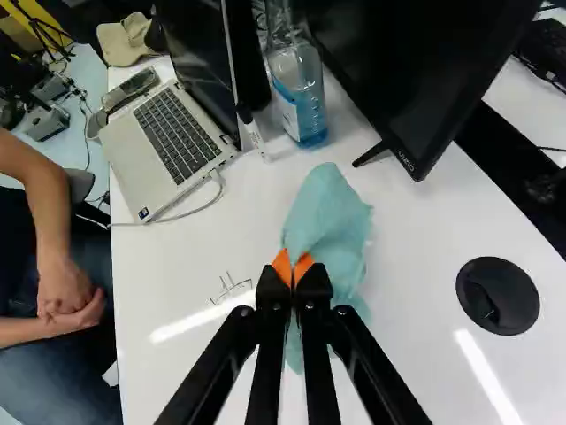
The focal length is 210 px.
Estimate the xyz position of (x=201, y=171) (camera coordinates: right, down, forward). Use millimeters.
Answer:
(-164, -90, 384)

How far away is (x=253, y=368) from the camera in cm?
26.5

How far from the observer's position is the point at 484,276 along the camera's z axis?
0.260 meters

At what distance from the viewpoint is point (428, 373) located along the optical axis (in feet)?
0.771

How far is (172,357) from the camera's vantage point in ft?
0.933

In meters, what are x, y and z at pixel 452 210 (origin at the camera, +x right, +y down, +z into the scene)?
(0.226, -0.015, 0.295)

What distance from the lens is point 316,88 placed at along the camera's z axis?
0.283 metres

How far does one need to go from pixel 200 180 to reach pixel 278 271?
0.308 meters

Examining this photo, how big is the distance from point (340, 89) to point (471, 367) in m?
0.472

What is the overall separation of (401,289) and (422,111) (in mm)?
209

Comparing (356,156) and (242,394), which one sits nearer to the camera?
(242,394)

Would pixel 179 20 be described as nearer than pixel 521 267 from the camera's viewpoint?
No

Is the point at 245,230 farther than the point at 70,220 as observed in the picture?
No

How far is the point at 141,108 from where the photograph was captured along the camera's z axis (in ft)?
1.585

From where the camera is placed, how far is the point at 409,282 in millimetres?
272

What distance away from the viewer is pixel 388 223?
303mm

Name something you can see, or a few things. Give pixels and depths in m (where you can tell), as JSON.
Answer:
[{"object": "round black cable cover", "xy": [496, 295]}, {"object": "white table", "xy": [186, 275], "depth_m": 0.326}, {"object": "towel", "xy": [323, 218]}, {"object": "monitor", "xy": [416, 80], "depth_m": 0.209}, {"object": "laptop", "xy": [168, 133], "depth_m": 0.434}]

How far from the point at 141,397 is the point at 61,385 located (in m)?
0.424
